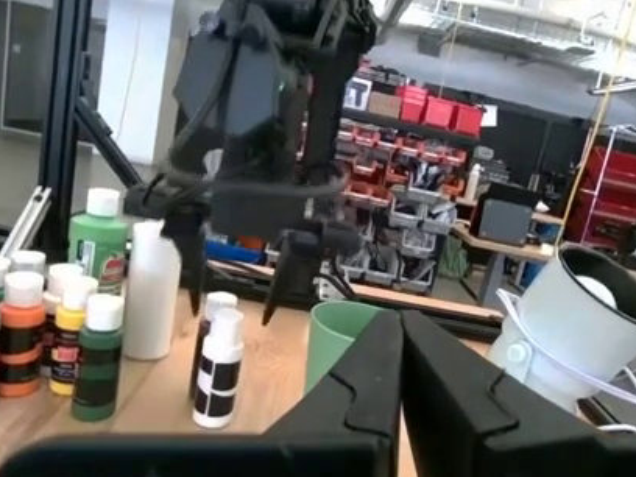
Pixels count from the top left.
Tell me the distance between the camera and point (563,292).
(A) 41.0 cm
(B) 83.7 cm
(A) 41.0 cm
Tell me the distance between the camera and point (27,421).
(A) 173.9 cm
(B) 106.9 cm
(C) 40.3 cm
(D) 65.7 cm
(C) 40.3 cm
Tell me the distance between the camera and point (381,127).
(A) 223.0 cm
(B) 142.2 cm
(A) 223.0 cm
Tell me the distance between the camera and point (75,103).
(A) 69.7 cm
(B) 47.4 cm
(C) 102.4 cm
(A) 69.7 cm
